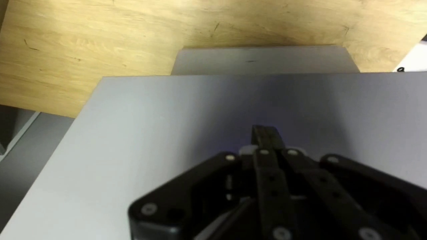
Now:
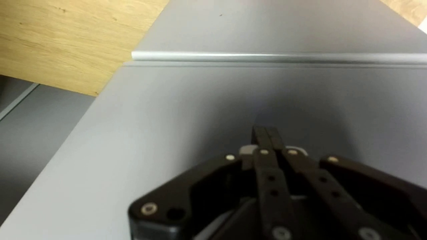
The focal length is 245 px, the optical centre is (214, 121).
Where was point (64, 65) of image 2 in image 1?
[79, 100]
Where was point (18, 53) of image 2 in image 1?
[38, 92]
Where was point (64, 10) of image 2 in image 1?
[79, 59]
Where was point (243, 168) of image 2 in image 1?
on the gripper
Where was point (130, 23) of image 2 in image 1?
[139, 68]
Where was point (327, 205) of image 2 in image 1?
on the gripper
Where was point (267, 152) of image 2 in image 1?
on the gripper
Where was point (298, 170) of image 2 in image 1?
on the gripper
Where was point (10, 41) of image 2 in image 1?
[31, 83]
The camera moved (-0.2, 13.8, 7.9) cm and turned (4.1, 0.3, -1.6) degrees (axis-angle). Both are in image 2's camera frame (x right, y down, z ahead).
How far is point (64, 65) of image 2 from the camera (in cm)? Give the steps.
In image 1: (79, 100)
Lens distortion: small
With the camera's turn undone = (79, 100) rotated by (-4.1, -0.3, 1.6) degrees = (78, 114)
Parallax in y = 114 - 65 = 49 px
Pixels from centre = 114 - 121 = -7 px
Depth = (focal length * move down - pixels from centre * move ahead) / parallax = (245 * 13.8 - (-7) * 7.9) / 49 = (3381 - (-55.3)) / 49 = 3436.3 / 49 = 70.1 cm
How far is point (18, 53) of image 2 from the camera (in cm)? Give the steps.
In image 1: (38, 92)
Lens distortion: small
With the camera's turn undone = (38, 92) rotated by (-4.1, -0.3, 1.6) degrees = (38, 105)
Parallax in y = 105 - 53 = 52 px
Pixels from centre = 105 - 121 = -16 px
Depth = (focal length * move down - pixels from centre * move ahead) / parallax = (245 * 13.8 - (-16) * 7.9) / 52 = (3381 - (-126.4)) / 52 = 3507.4 / 52 = 67.5 cm
